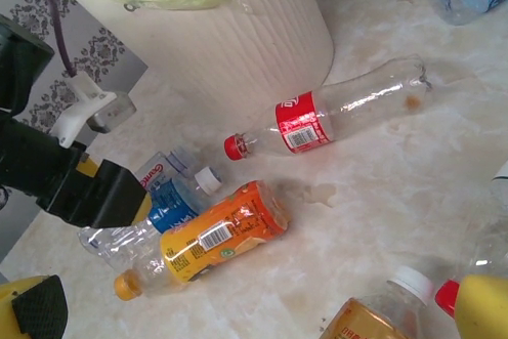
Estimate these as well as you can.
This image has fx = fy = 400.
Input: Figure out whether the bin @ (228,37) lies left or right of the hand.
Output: left
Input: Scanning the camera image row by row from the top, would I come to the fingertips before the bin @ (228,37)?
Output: no
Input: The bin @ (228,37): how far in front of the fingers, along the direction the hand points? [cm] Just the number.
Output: 36.2
